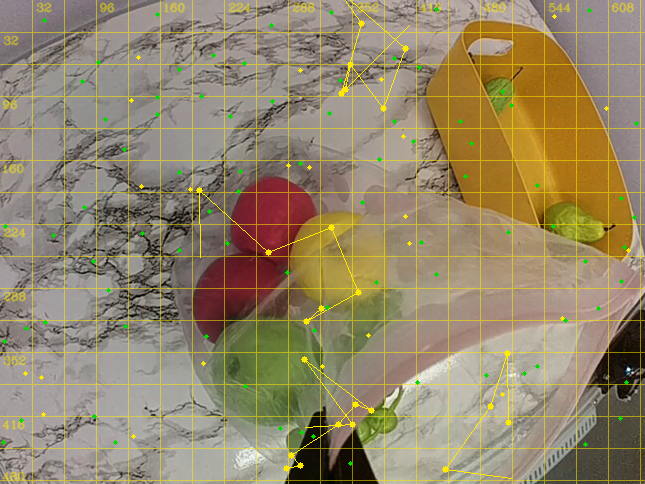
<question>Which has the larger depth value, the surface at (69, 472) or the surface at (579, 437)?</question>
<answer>surface at (579, 437)</answer>
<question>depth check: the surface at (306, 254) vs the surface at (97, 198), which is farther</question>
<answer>surface at (97, 198)</answer>
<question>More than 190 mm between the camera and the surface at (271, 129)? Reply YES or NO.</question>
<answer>YES.</answer>
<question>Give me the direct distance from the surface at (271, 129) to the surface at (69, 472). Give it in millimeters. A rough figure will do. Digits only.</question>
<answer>455</answer>
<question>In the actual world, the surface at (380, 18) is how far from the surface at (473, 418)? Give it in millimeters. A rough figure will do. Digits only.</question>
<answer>546</answer>
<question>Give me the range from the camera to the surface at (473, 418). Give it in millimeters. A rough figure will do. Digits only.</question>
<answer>360</answer>
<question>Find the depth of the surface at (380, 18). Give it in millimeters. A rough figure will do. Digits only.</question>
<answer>402</answer>
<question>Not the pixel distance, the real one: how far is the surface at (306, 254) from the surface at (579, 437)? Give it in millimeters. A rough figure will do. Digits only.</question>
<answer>552</answer>
